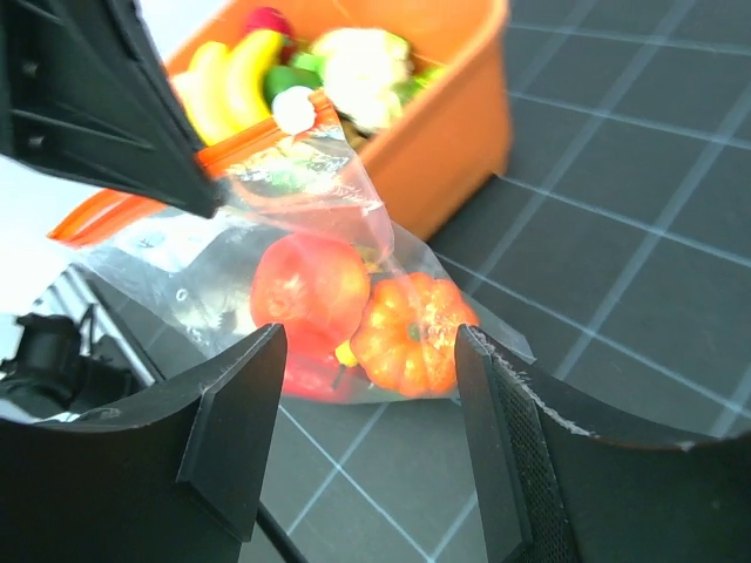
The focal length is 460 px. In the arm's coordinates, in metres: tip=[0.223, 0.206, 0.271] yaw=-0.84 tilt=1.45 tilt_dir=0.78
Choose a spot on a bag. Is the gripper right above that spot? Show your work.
Bag: pixel (303, 251)
Where the gripper would land: (508, 473)
Offset right in the image ~ -0.045 m
Offset up in the image ~ 0.063 m
Image right, in the arm's axes = (cos(yaw), sin(yaw)) = (cos(-0.84), sin(-0.84)) = (0.667, -0.745)
Image up, in the arm's axes = (-sin(yaw), cos(yaw)) = (0.745, 0.667)
Move = offset right * image right + offset up * image up = -0.045 * (0.667, -0.745) + 0.063 * (0.745, 0.667) = (0.017, 0.076) m
Goal = tip + move = (0.223, 0.206) + (0.017, 0.076) = (0.240, 0.282) m
Distance to move = sqrt(0.017**2 + 0.076**2) = 0.078 m
Lined up (within 0.02 m)? 0.078 >= 0.02, so no
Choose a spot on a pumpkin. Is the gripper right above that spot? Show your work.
Pumpkin: pixel (415, 368)
Where the gripper would land: (508, 473)
Offset right in the image ~ -0.020 m
Offset up in the image ~ 0.033 m
Image right, in the arm's axes = (cos(yaw), sin(yaw)) = (cos(-0.84), sin(-0.84)) = (0.667, -0.745)
Image up, in the arm's axes = (-sin(yaw), cos(yaw)) = (0.745, 0.667)
Move = offset right * image right + offset up * image up = -0.020 * (0.667, -0.745) + 0.033 * (0.745, 0.667) = (0.011, 0.037) m
Goal = tip + move = (0.223, 0.206) + (0.011, 0.037) = (0.234, 0.243) m
Distance to move = sqrt(0.011**2 + 0.037**2) = 0.039 m
Lined up (within 0.02 m)? 0.039 >= 0.02, so no
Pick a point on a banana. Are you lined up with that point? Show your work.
Banana: pixel (256, 53)
Where the gripper would land: (508, 473)
Offset right in the image ~ -0.169 m
Offset up in the image ~ 0.389 m
Image right, in the arm's axes = (cos(yaw), sin(yaw)) = (cos(-0.84), sin(-0.84)) = (0.667, -0.745)
Image up, in the arm's axes = (-sin(yaw), cos(yaw)) = (0.745, 0.667)
Move = offset right * image right + offset up * image up = -0.169 * (0.667, -0.745) + 0.389 * (0.745, 0.667) = (0.177, 0.385) m
Goal = tip + move = (0.223, 0.206) + (0.177, 0.385) = (0.400, 0.591) m
Distance to move = sqrt(0.177**2 + 0.385**2) = 0.424 m
Lined up (within 0.02 m)? 0.424 >= 0.02, so no
